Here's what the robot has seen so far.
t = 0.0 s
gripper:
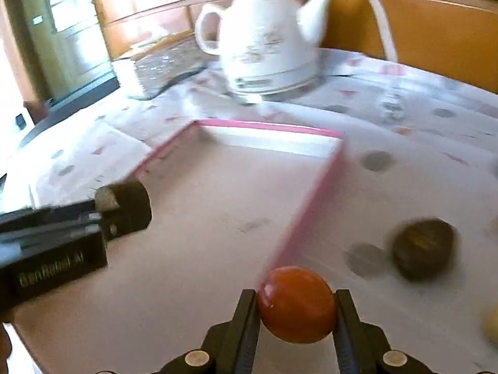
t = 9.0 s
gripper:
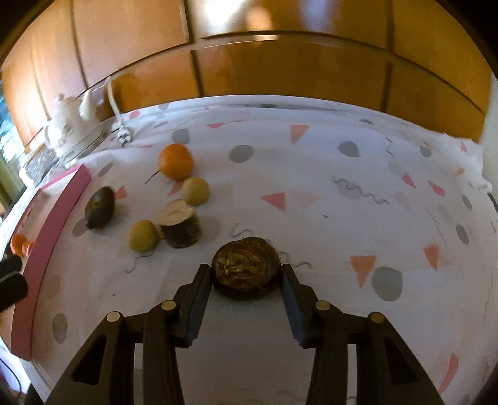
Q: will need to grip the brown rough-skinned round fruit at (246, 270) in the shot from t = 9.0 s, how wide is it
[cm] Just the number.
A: 4
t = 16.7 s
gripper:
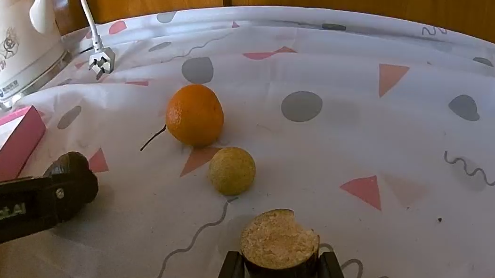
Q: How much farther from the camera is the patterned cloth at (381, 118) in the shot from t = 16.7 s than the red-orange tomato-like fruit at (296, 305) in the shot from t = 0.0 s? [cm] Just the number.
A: 9
